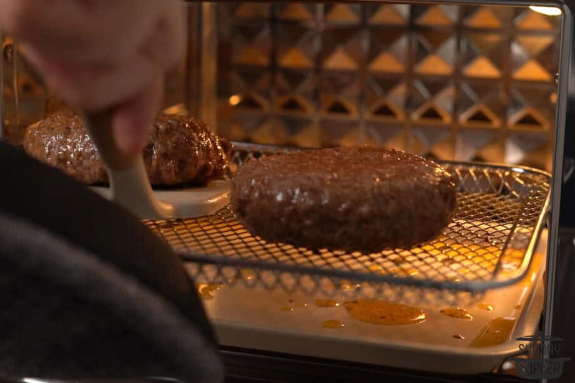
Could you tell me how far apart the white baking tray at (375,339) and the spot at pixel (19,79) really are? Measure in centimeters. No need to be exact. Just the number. 24
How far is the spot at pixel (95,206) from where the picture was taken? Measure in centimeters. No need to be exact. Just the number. 39
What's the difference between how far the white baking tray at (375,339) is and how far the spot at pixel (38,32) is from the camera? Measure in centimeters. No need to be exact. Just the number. 24
